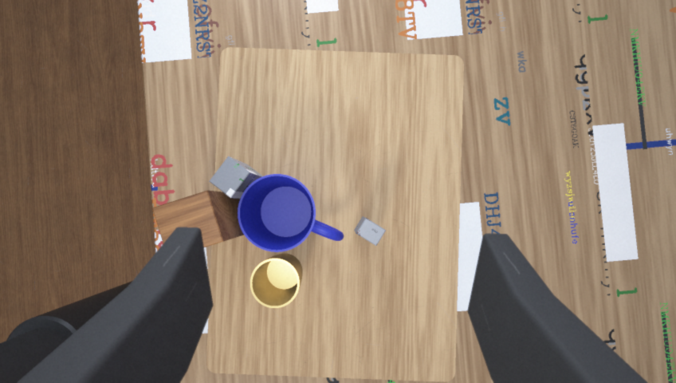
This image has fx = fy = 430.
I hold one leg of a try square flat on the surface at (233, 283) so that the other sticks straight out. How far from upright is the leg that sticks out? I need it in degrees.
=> 0
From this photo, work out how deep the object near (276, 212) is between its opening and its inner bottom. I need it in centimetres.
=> 7.1
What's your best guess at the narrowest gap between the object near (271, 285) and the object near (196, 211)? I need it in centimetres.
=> 3.3
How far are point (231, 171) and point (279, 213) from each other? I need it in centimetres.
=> 9.7
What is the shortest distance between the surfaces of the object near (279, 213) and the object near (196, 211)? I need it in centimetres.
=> 0.5
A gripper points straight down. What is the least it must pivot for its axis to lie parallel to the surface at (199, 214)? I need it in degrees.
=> 90
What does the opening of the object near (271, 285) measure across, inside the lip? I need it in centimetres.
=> 4.3
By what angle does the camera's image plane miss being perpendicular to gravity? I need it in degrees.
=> 2
